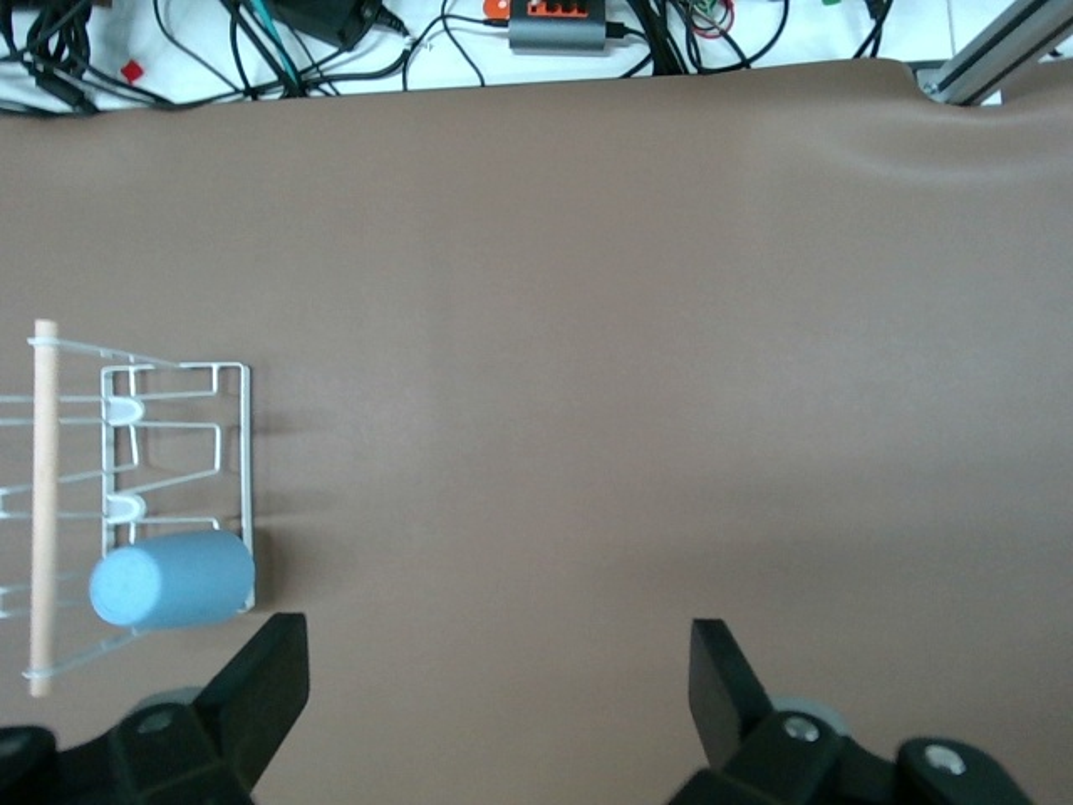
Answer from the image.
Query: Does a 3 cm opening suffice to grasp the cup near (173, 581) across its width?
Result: nope
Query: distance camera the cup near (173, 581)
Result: ~17.7 in
